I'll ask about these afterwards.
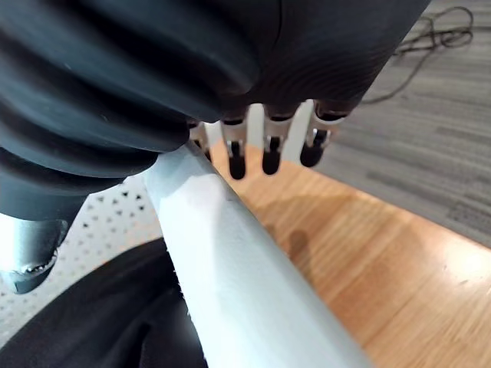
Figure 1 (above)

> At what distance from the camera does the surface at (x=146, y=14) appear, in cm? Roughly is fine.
around 4 cm
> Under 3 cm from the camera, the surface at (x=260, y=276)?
no
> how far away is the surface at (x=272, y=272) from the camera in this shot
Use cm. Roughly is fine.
around 6 cm
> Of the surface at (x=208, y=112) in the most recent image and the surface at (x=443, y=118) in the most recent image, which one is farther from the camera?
the surface at (x=443, y=118) in the most recent image
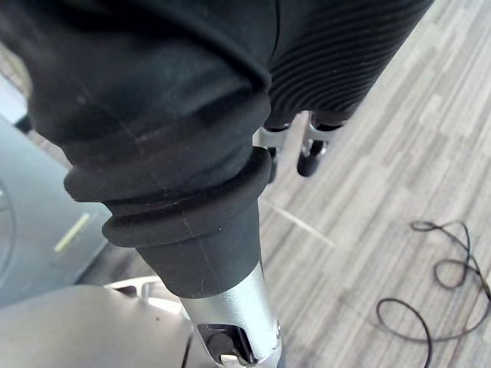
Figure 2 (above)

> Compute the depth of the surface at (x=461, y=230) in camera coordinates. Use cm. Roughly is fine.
around 60 cm
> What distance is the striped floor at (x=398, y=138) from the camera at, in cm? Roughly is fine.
around 71 cm
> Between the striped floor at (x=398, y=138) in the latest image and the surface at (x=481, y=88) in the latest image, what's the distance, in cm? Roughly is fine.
around 38 cm
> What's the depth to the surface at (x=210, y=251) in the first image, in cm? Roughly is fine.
around 7 cm
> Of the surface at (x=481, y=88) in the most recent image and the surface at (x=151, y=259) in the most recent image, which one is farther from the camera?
the surface at (x=481, y=88) in the most recent image
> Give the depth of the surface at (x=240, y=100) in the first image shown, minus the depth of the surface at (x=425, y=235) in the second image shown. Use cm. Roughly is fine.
-52 cm
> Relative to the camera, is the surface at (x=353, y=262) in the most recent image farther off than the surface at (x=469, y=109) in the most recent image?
no
